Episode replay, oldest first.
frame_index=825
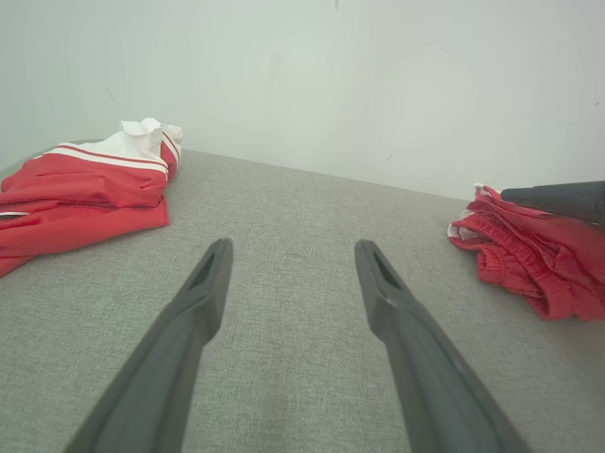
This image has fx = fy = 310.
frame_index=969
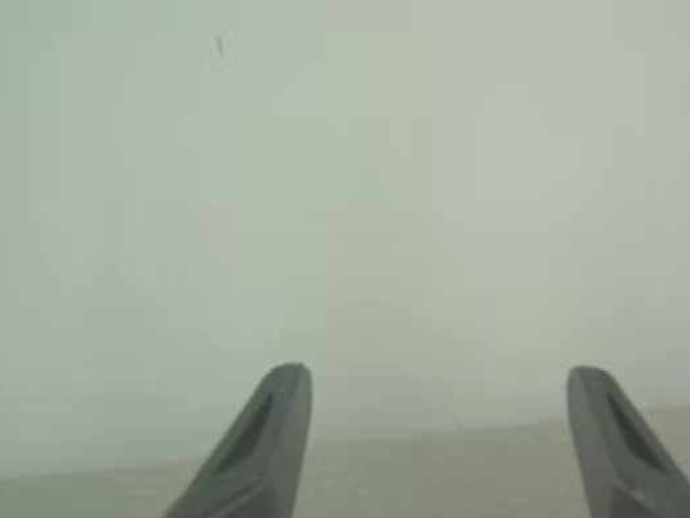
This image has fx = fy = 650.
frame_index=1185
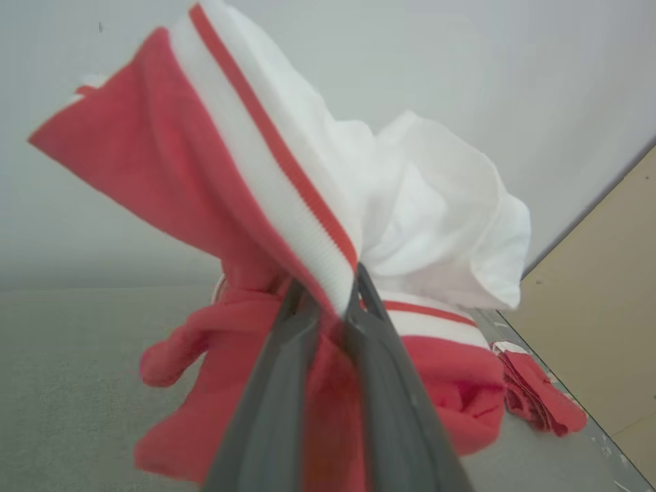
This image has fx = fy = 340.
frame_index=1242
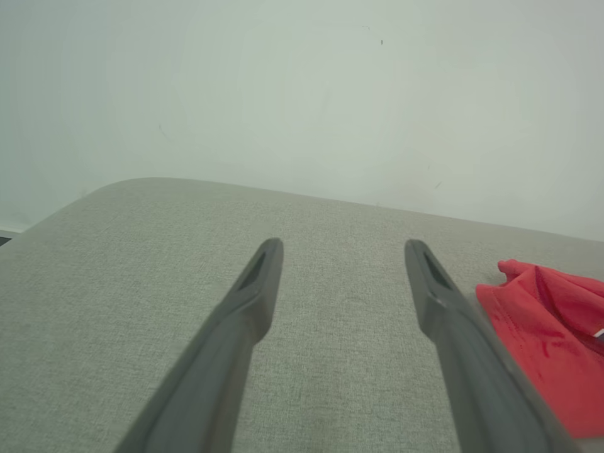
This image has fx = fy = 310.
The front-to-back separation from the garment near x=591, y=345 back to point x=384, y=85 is 35.3 centimeters.
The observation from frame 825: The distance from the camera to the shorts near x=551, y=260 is 26.8 centimeters.
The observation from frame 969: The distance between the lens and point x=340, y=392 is 57.8 centimeters.
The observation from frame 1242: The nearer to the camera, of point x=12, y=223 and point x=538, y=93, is point x=538, y=93.
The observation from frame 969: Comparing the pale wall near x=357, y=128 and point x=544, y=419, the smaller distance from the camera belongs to the pale wall near x=357, y=128.
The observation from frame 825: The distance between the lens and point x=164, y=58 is 56.5 centimeters.
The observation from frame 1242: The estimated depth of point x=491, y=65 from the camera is 53.7 centimeters.
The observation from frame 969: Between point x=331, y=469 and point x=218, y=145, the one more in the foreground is point x=331, y=469.
